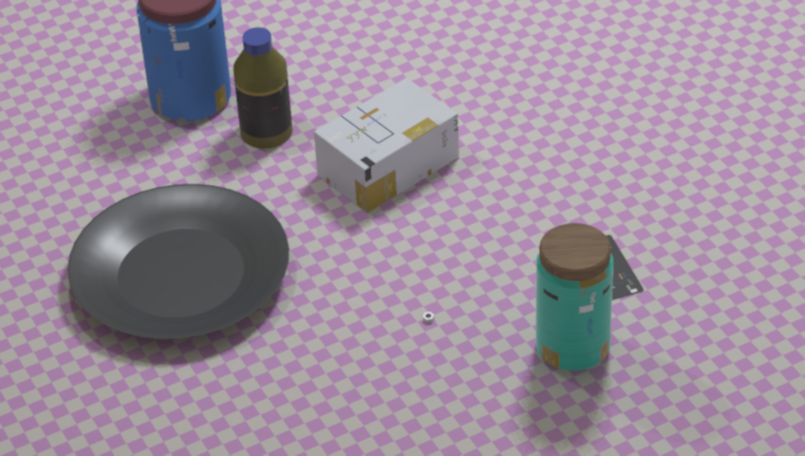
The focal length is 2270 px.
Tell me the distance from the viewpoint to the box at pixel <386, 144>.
7.5 feet

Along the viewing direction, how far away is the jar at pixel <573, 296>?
6.8 feet

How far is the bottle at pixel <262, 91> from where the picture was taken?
7.7 feet

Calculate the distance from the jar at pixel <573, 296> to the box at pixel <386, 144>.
1.1 feet

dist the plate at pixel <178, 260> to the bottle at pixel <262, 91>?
0.7 feet

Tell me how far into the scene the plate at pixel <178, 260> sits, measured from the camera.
7.4 feet

